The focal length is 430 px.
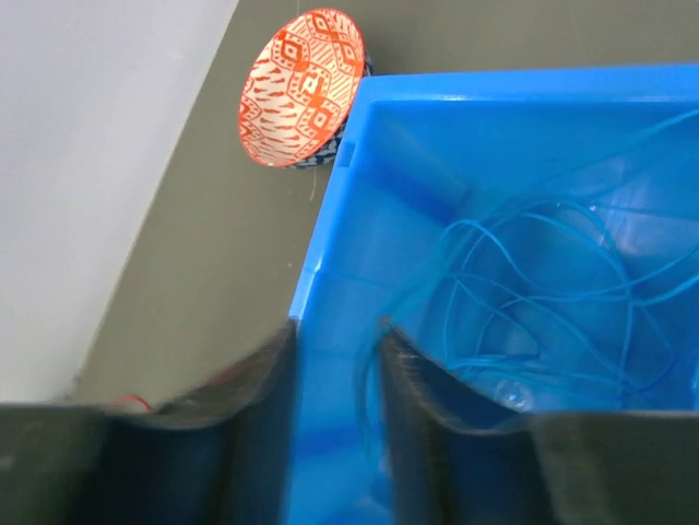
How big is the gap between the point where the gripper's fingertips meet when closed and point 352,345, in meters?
0.07

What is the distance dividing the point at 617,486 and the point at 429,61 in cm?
32.5

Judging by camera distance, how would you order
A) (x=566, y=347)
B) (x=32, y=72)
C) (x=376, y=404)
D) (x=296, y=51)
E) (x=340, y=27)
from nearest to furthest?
1. (x=566, y=347)
2. (x=376, y=404)
3. (x=340, y=27)
4. (x=296, y=51)
5. (x=32, y=72)

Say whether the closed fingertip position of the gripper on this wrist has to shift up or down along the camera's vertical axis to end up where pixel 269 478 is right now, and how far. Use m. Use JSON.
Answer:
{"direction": "down", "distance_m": 0.021}

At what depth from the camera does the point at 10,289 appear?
19.84 inches

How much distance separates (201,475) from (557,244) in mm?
228

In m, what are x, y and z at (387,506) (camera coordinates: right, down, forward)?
(0.023, 0.147, 0.260)

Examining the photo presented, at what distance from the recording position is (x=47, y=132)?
46.3 centimetres

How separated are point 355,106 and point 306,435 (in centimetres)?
15.3

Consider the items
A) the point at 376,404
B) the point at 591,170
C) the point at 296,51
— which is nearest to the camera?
the point at 591,170

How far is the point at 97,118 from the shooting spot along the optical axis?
49.1 centimetres

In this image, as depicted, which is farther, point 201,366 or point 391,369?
point 201,366

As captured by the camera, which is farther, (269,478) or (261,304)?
(261,304)

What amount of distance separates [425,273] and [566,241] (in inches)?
3.09

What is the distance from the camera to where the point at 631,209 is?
0.21 m

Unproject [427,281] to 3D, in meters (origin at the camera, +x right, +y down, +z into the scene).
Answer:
(0.047, 0.009, 0.258)

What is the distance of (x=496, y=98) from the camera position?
15.2cm

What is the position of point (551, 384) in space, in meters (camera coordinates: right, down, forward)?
(0.106, 0.062, 0.224)

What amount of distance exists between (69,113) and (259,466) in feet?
1.75

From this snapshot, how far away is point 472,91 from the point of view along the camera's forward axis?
159 mm

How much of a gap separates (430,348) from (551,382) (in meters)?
0.07

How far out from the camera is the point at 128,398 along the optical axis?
447 millimetres

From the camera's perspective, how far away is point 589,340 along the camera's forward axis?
217 mm

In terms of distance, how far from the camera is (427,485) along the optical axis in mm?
60

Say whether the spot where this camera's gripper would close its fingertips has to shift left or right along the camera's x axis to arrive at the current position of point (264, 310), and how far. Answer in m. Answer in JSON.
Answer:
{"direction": "left", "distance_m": 0.067}

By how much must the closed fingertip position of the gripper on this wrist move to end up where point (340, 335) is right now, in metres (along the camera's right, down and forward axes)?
(-0.001, 0.013, 0.056)

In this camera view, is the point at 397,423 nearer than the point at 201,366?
Yes
